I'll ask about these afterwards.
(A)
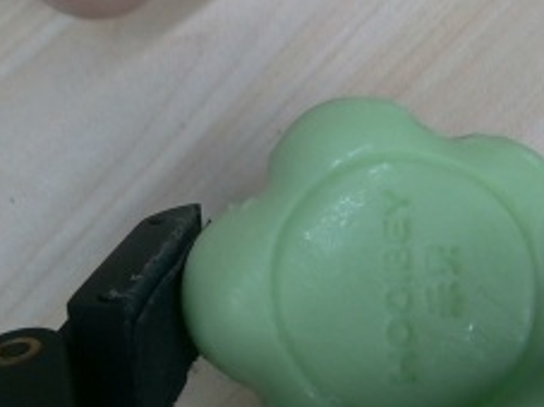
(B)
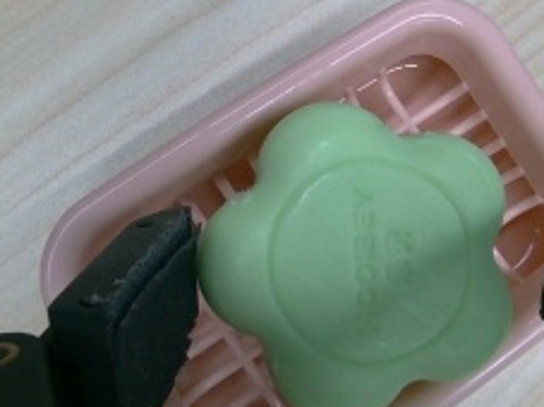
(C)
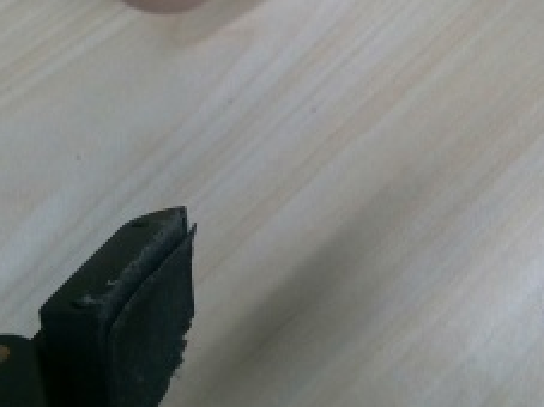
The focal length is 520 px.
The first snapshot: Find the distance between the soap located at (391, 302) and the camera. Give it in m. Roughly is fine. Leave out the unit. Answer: 0.07
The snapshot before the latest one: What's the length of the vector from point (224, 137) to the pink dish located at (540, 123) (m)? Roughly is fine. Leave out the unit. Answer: 0.08
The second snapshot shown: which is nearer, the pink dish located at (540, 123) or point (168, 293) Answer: point (168, 293)
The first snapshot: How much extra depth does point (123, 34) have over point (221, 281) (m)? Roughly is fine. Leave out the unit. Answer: 0.07
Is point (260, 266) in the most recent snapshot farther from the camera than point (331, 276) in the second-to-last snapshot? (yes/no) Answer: yes
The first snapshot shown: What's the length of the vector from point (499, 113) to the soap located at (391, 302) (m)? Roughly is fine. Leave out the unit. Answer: 0.09
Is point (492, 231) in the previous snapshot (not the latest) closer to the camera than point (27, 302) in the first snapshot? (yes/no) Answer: yes
